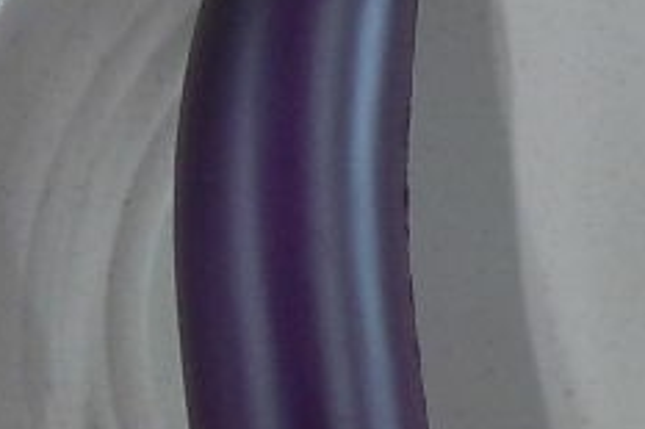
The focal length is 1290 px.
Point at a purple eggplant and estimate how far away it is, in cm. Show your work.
Location: (300, 358)
Opposite edges: (190, 412), (421, 391)
Size in pixels = √((421 − 190)² + (412 − 391)²) = 232 px
True size ≈ 4.0 cm
Distance from the camera = focal length × true size ÷ size in pixels = 1290 × 4.0 ÷ 232 = 22.2 cm
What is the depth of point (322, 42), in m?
0.233
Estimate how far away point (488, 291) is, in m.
0.265
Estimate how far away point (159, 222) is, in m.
0.260
